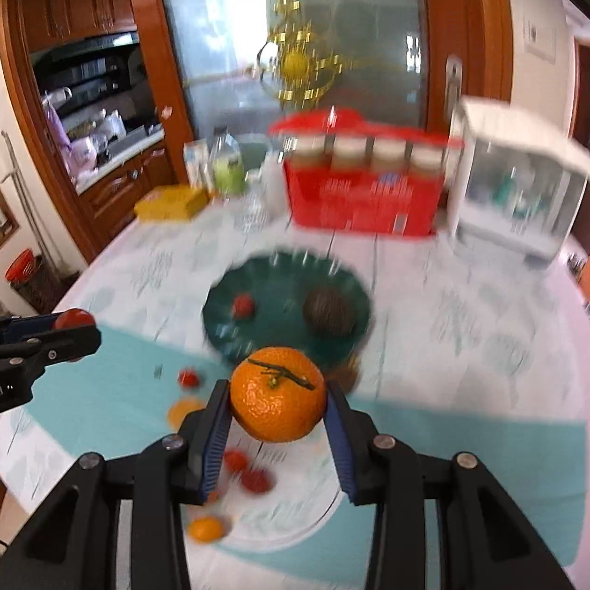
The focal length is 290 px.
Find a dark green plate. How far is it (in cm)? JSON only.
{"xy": [280, 279], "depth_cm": 46.2}
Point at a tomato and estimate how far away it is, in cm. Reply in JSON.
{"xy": [256, 481], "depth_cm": 25.4}
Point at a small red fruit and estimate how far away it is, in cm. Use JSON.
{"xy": [243, 308], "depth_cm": 40.7}
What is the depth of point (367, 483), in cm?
6.5
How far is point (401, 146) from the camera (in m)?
0.38
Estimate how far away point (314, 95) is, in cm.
50.6
